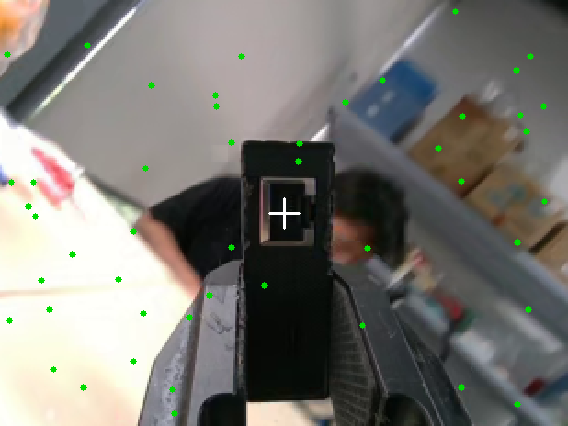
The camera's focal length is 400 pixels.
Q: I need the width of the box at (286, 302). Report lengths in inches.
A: Roughly 0.8 in.
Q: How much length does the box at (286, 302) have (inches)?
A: close to 2.3 in
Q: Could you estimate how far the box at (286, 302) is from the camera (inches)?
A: I'd estimate 3.5 in.
